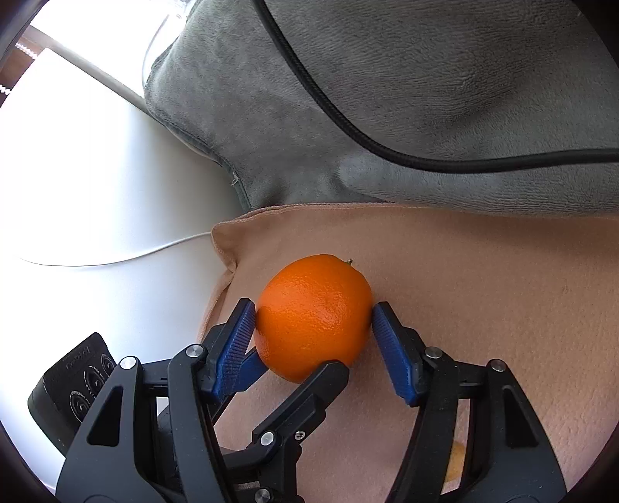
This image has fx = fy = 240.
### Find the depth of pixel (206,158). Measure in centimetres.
Approximately 22.7 cm.

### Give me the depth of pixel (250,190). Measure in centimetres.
Pixel (250,190) sits about 21.8 cm away.

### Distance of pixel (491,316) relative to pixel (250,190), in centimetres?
Approximately 21.6 cm.

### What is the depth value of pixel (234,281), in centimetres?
That's 25.2 cm.

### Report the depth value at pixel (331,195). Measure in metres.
About 0.188 m from the camera.

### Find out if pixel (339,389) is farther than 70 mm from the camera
Yes.

